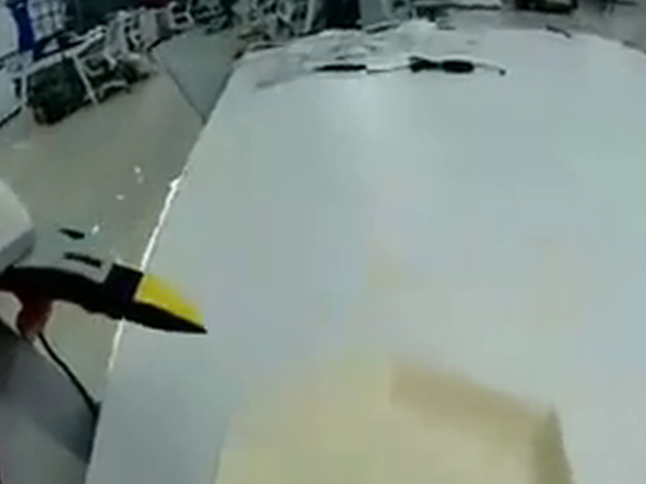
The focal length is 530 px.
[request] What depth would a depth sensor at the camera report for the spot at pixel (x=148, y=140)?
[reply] 387.6 cm
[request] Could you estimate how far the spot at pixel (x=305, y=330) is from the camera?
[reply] 41.6 cm
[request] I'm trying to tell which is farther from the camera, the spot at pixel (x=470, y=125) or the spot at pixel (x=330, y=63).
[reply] the spot at pixel (x=330, y=63)
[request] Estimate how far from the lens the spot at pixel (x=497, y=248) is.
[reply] 47.8 cm
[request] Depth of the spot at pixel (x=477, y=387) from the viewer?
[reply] 29.4 cm
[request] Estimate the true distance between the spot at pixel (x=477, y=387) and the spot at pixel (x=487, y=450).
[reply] 3.9 cm
